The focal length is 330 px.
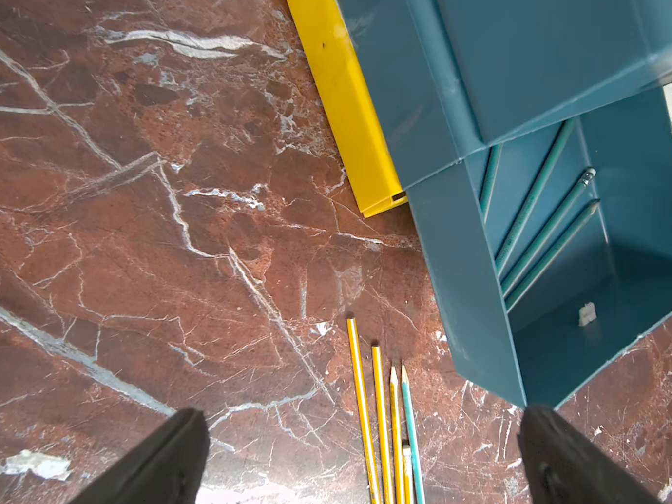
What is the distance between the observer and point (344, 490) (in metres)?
0.264

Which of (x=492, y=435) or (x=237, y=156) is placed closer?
(x=237, y=156)

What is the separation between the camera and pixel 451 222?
0.577 ft

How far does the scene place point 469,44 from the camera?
121mm

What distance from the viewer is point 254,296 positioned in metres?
0.255

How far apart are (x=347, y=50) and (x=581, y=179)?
237mm

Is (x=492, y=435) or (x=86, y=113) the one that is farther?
(x=492, y=435)

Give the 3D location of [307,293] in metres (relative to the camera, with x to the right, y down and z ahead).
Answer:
(-0.021, 0.030, 0.266)

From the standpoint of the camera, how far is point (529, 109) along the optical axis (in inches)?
4.24

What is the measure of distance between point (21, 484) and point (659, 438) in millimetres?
600

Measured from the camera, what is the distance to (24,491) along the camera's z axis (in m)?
0.212

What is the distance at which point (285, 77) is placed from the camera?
0.274 metres

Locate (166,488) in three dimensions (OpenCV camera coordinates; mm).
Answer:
(-40, 53, 85)

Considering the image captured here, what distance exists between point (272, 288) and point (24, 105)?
0.193 metres

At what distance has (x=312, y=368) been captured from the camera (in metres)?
0.263

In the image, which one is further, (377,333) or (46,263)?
(377,333)

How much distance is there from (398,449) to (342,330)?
105 millimetres

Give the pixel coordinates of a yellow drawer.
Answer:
(342, 89)
